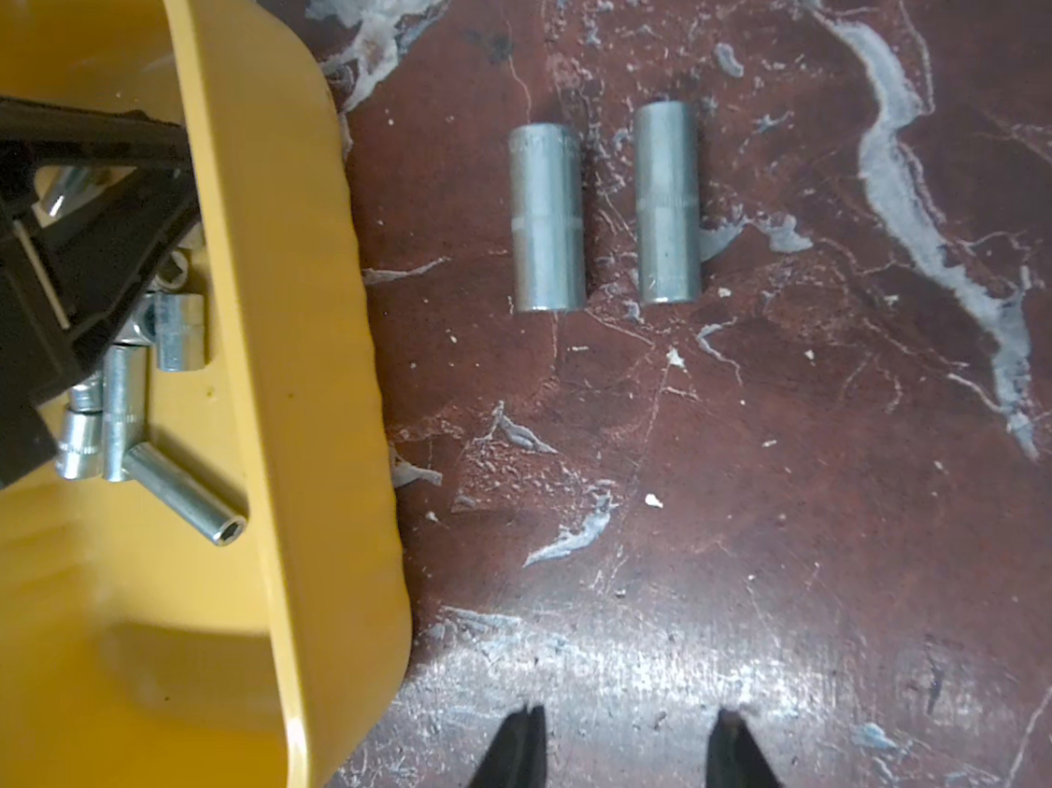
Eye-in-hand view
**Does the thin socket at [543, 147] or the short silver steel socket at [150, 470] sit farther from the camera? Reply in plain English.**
Comparing the short silver steel socket at [150, 470] and the thin socket at [543, 147], the more distant object is the short silver steel socket.

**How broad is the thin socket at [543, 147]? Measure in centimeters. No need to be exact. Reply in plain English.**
The thin socket at [543, 147] is approximately 2 centimeters in width.

